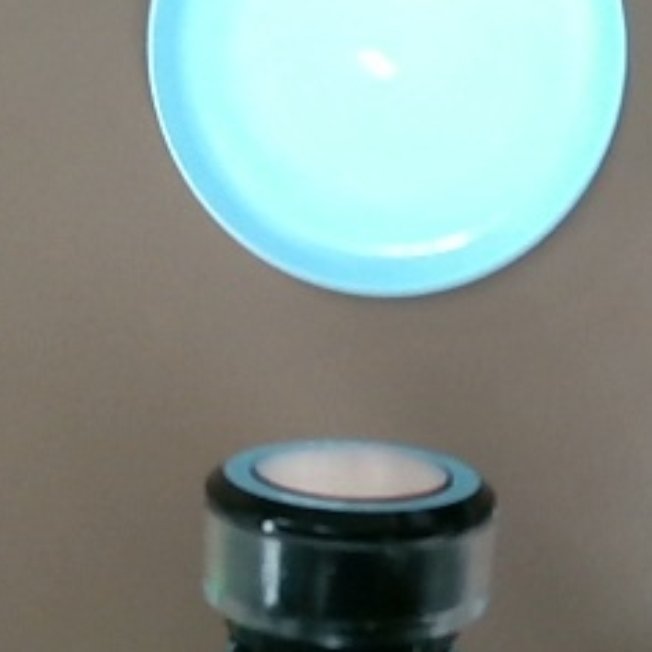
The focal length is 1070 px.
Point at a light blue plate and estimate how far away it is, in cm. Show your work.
Pixel: (392, 39)
Opposite edges: (149, 48), (625, 48)
Span in pixels = 625 - 149 = 476 px
Actual span ≈ 18.5 cm
Depth = focal length × actual span / span in pixels = 1070 × 18.5 / 476 = 41.6 cm
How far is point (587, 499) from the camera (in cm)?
47.4
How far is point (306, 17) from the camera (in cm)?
42.4
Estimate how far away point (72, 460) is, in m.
0.476
